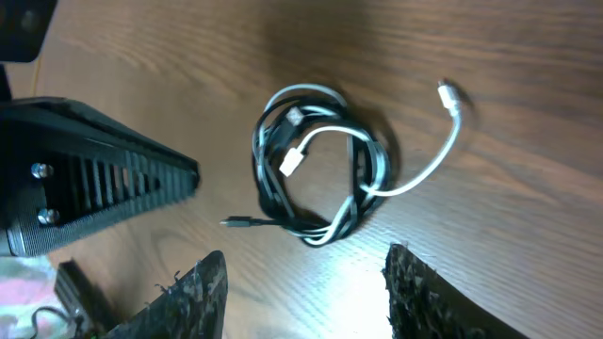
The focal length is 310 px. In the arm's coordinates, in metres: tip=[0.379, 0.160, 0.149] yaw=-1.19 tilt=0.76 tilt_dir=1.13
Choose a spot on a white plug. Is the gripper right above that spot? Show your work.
White plug: at (294, 156)
Spot straight below the gripper: (416, 233)
Offset right in the image ≈ -0.103 m
Offset up in the image ≈ 0.064 m
Image right, in the arm's axes = (cos(yaw), sin(yaw)) = (cos(-1.19), sin(-1.19)) = (0.372, -0.928)
Image up, in the arm's axes = (-sin(yaw), cos(yaw)) = (0.928, 0.372)
Move = offset right · image right + offset up · image up = -0.103 · (0.372, -0.928) + 0.064 · (0.928, 0.372) = (0.021, 0.119) m
Goal = tip + move = (0.379, 0.160) + (0.021, 0.119) = (0.400, 0.279) m
Length of the move = √(0.021² + 0.119²) = 0.121 m
Lined up (within 0.02 m)? 0.121 ≥ 0.02, so no
